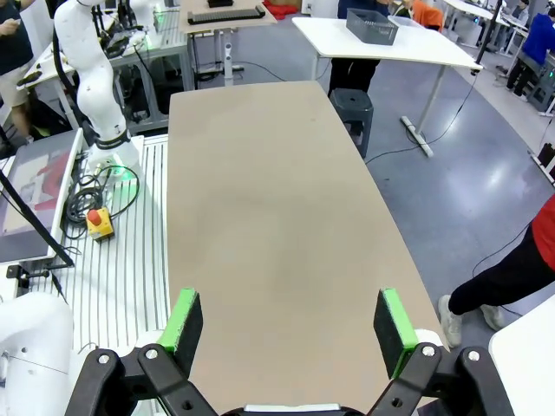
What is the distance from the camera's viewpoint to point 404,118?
2.57 metres

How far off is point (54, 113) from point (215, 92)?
5.437 feet

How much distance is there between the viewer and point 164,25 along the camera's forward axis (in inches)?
75.30

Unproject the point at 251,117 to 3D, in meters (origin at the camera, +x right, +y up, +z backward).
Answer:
(-0.093, 0.341, -1.050)

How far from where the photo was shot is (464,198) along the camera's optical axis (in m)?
2.09

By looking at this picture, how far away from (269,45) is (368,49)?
7.569 feet

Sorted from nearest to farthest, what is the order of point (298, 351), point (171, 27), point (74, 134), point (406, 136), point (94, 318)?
point (298, 351)
point (94, 318)
point (74, 134)
point (171, 27)
point (406, 136)

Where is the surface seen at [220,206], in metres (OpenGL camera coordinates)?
(-0.154, 0.024, -0.820)

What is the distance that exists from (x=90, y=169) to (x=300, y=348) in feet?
3.09

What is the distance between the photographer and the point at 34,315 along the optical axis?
348 mm

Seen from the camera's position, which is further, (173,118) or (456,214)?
(456,214)

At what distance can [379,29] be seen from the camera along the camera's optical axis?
4.907ft

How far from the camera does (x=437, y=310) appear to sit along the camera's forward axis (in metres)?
1.58

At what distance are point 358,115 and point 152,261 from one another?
64.11 inches

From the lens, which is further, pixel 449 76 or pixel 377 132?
pixel 449 76

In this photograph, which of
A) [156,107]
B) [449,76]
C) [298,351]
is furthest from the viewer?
[449,76]

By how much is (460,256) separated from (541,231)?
0.99 m

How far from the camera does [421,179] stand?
217.9cm

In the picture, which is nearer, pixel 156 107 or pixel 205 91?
pixel 205 91

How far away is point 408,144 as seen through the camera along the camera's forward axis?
2.41 meters

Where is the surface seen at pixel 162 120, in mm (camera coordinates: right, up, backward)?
(-883, 722, -2202)

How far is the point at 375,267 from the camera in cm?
73.7

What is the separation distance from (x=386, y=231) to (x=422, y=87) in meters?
2.97
